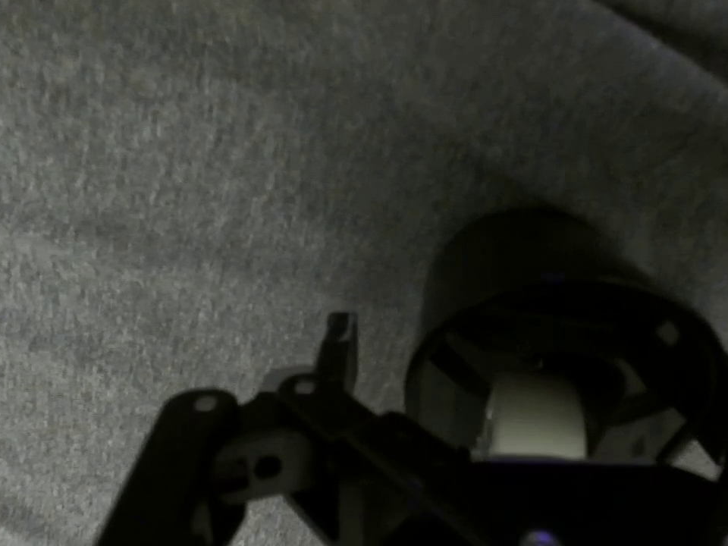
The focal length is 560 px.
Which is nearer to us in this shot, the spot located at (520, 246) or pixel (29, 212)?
spot located at (520, 246)
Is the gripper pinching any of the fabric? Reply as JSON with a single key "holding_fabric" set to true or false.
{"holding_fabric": false}
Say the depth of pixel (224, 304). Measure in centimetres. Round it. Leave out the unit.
19
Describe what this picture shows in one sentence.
Dark mechanical parts and a round black housing with a pale block-like piece inside are seen against a grey fabric surface in dim light.
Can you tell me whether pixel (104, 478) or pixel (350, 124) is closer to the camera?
pixel (350, 124)
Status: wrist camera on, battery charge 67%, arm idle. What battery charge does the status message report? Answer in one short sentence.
The battery charge is 67%.
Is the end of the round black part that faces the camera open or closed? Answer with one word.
Open
